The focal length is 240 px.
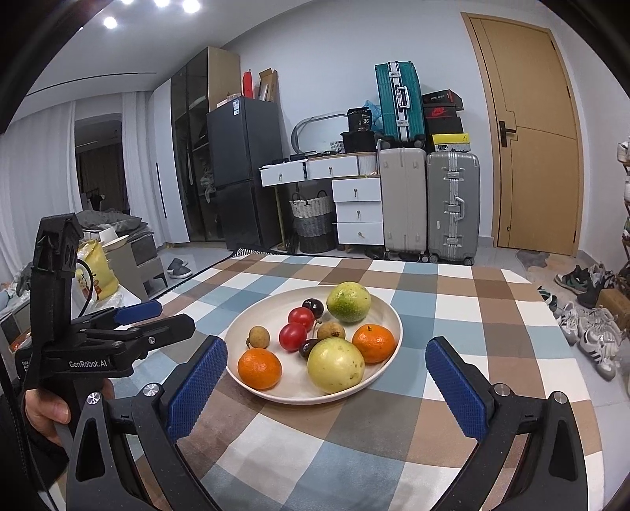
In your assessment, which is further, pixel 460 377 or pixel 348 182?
pixel 348 182

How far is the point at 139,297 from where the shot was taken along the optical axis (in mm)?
1133

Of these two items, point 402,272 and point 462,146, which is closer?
point 402,272

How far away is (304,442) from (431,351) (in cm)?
13.8

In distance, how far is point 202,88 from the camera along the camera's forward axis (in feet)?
6.335

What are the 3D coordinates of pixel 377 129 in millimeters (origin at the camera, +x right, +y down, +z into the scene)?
(374, -1055, 1528)

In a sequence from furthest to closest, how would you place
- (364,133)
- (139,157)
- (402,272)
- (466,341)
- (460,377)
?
(139,157), (364,133), (402,272), (466,341), (460,377)

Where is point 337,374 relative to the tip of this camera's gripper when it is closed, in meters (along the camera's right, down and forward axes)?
(0.007, 0.048, 0.057)

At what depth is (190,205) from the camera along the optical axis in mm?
2689

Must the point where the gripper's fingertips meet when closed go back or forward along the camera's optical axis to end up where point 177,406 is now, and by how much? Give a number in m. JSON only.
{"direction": "back", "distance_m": 0.071}

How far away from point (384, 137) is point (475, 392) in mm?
1783

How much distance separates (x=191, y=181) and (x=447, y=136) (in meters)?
2.795

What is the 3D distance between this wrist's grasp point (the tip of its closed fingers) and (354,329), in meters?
0.172

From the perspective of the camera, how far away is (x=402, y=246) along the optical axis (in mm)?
1710

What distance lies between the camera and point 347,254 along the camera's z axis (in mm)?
1939

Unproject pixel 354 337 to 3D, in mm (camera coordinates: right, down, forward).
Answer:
(28, 66, 238)

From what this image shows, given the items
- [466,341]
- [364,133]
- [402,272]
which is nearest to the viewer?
[466,341]

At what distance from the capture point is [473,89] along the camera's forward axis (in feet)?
4.262

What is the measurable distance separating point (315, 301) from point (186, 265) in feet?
7.731

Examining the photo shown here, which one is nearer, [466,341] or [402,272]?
[466,341]

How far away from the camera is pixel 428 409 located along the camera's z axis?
0.175 metres

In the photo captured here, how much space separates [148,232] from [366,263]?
72.19 inches

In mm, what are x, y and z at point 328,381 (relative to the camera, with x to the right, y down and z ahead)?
(1, 91, 188)

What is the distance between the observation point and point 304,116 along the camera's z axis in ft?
6.457

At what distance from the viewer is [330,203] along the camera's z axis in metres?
1.970

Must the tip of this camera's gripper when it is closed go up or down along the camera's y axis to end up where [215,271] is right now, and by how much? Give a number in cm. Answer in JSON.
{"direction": "up", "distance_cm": 3.9}

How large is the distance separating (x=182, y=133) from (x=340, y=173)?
2287 millimetres
